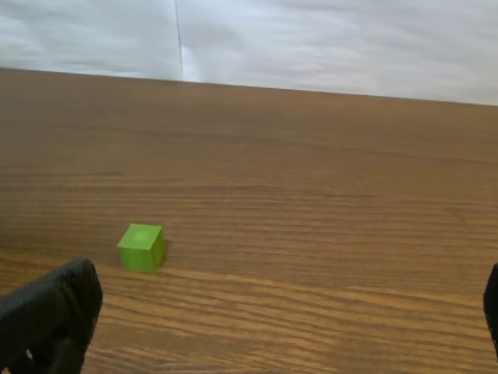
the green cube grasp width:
1.4 inches.
